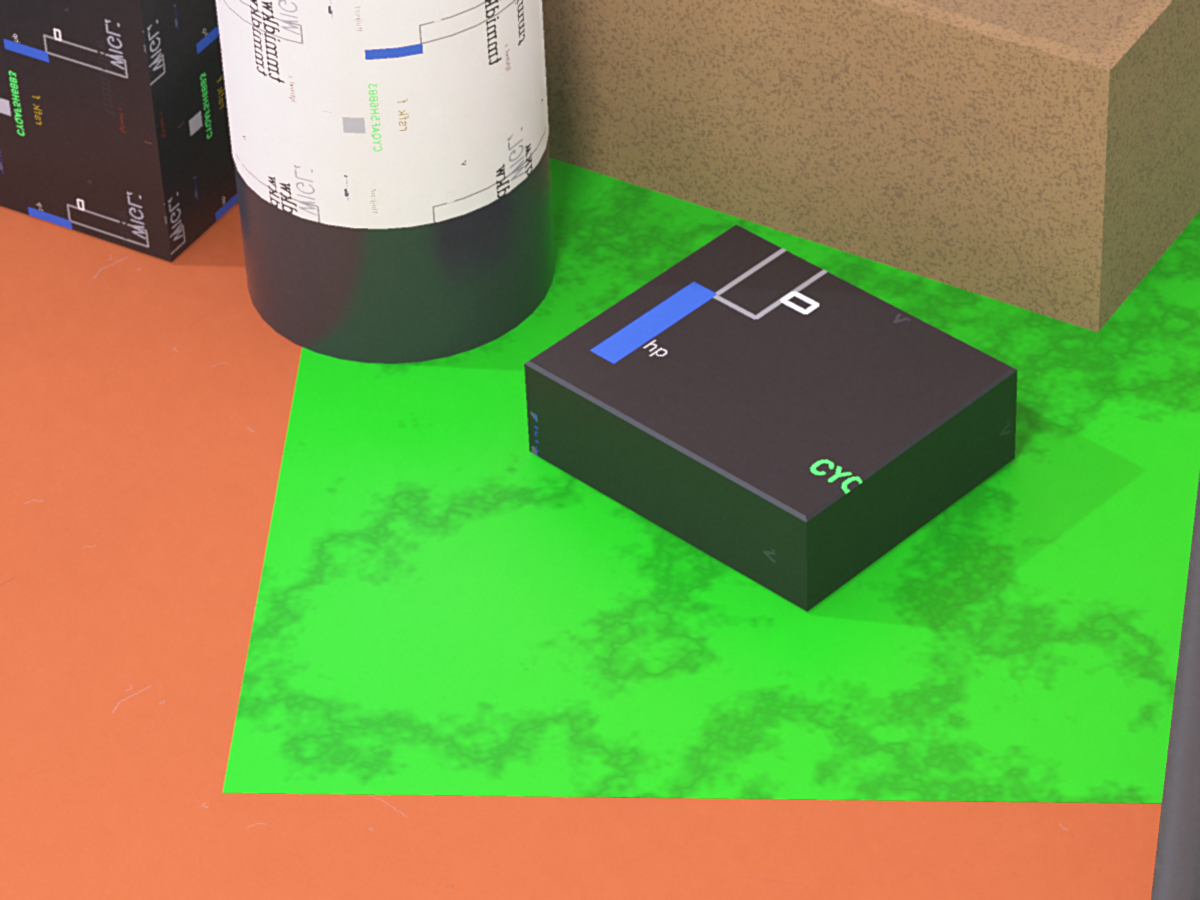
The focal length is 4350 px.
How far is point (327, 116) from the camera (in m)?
1.00
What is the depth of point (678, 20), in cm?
105.7
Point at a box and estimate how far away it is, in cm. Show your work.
Location: (771, 414)
Edge pixels: (602, 312), (944, 509)
Span in the image = √((944 - 602)² + (509 - 312)²) = 395 px
Real span ≈ 9.2 cm
Depth = focal length · real span / span in the image = 4350 · 9.2 / 395 = 101.3 cm
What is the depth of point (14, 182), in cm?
109.1
